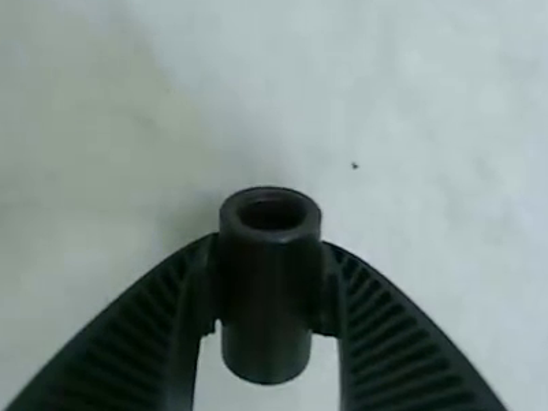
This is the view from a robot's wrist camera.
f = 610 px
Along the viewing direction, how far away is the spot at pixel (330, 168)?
Roughly 14.4cm from the viewpoint.
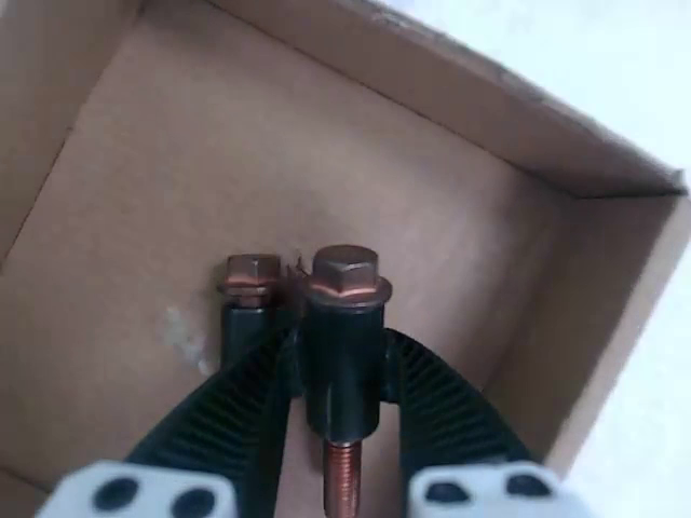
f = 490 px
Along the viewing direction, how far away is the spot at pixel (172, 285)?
Roughly 16.3cm from the viewpoint.
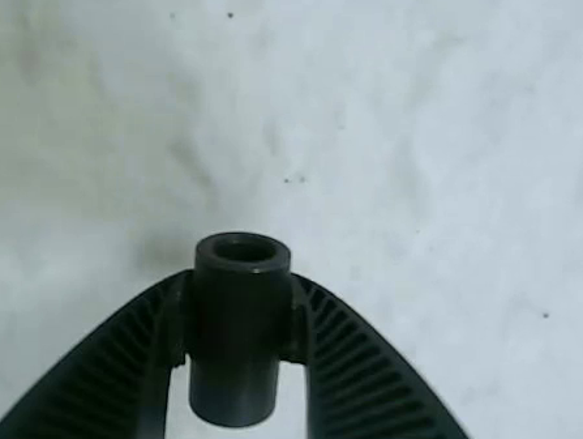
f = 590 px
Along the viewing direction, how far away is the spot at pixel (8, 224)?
Roughly 15.1cm from the viewpoint.
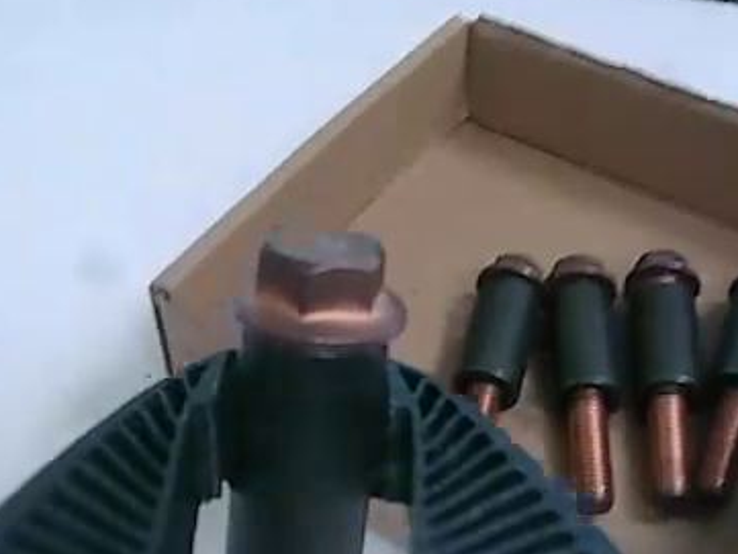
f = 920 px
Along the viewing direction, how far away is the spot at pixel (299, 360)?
Roughly 11.4cm from the viewpoint.
